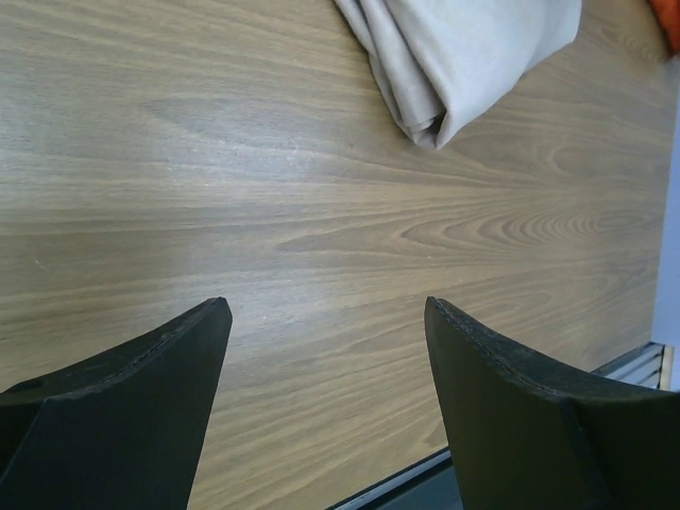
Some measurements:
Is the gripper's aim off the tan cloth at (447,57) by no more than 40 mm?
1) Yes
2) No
2)
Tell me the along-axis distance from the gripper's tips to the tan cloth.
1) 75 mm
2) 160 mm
2)
